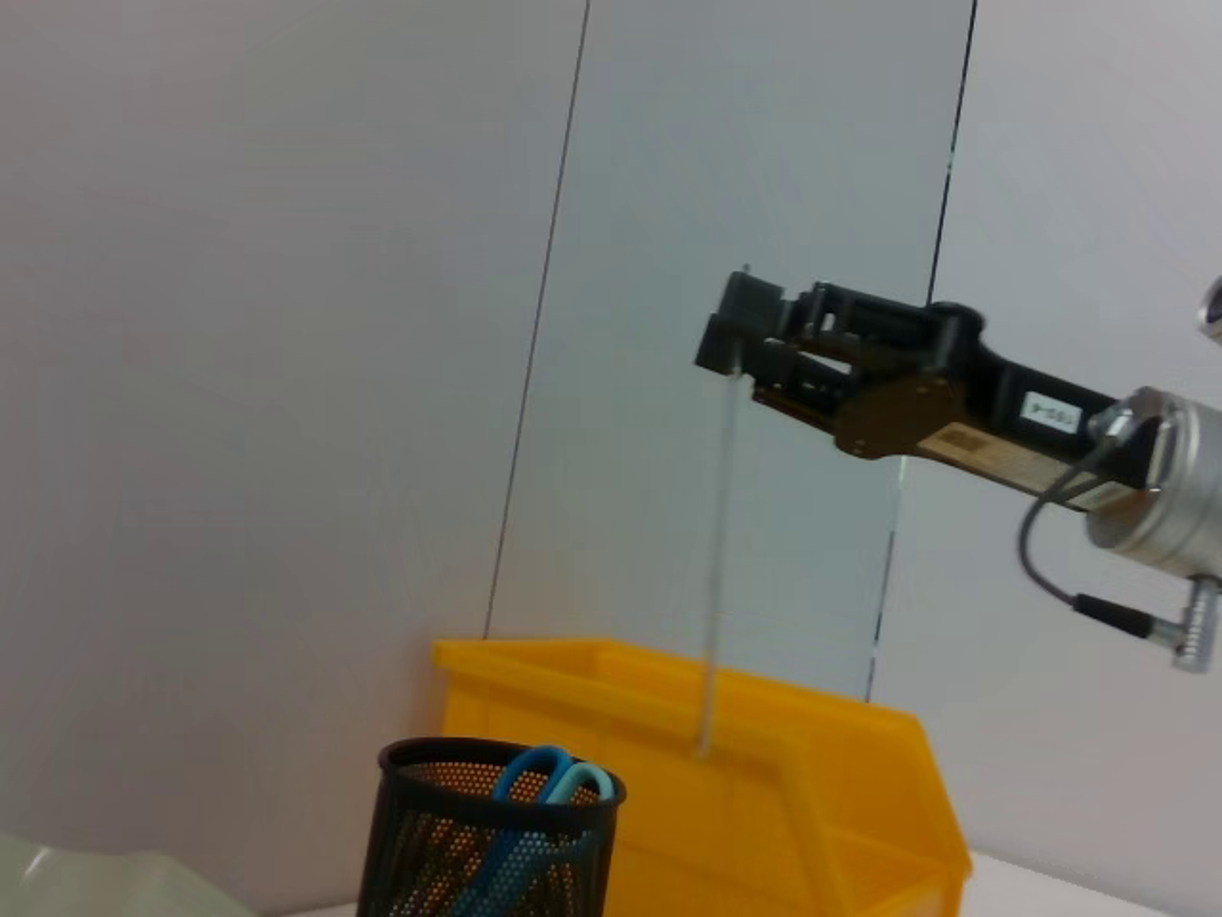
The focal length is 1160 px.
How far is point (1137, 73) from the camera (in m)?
0.831
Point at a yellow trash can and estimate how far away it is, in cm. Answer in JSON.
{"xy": [812, 812], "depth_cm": 43.6}
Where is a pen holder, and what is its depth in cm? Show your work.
Position in the image: (455, 851)
Edges: (373, 827), (615, 827)
Size in pixels = 615 - 373 = 242 px
Physical size ~ 7.6 cm
Depth = focal length * physical size / size in pixels = 1160 * 7.6 / 242 = 36.4 cm
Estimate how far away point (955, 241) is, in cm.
89.9
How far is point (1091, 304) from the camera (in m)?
0.831
